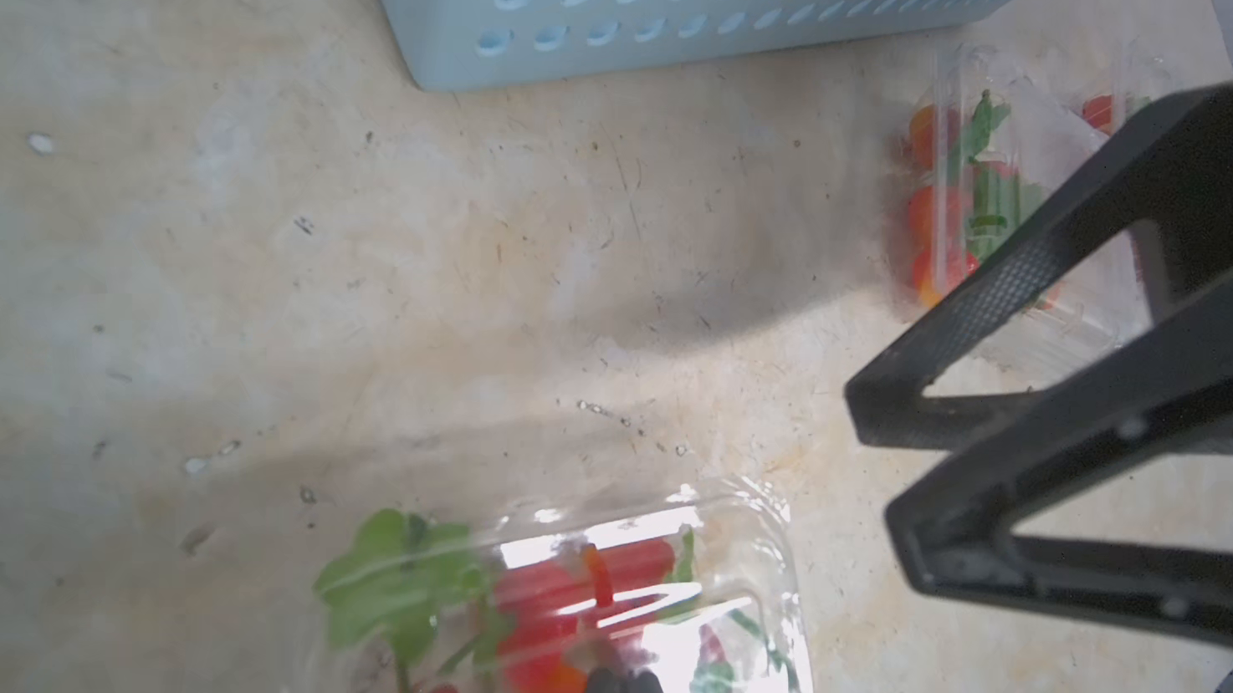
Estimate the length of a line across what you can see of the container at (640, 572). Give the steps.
Actual size ≈ 13.1 cm
Opposite edges: (285, 686), (807, 658)
Size in pixels = sqrt((807 - 285)^2 + (686 - 658)^2) = 523 px
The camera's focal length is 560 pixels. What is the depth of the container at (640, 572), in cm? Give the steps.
Depth = focal length * actual size / size in pixels = 560 * 13.1 / 523 = 14.0 cm
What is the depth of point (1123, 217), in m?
0.095
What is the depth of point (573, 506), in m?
0.138
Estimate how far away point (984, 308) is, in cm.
10.2
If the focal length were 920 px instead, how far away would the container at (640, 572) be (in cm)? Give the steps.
Depth = focal length * actual size / size in pixels = 920 * 13.1 / 523 = 23.0 cm
